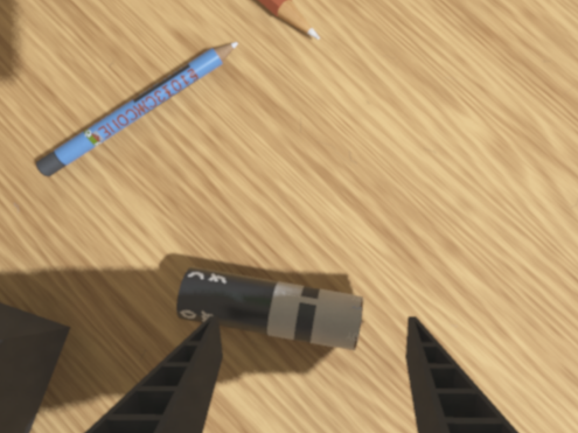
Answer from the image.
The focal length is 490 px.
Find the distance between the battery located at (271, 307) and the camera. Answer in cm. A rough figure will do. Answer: That's 18 centimetres.
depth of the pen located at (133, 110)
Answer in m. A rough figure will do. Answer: Close to 0.21 metres.
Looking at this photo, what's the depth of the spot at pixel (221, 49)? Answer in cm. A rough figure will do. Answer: Maybe 21 centimetres.
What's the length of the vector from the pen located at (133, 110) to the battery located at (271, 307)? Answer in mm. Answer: It's about 104 millimetres.
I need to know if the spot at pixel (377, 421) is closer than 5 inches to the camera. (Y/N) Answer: N.
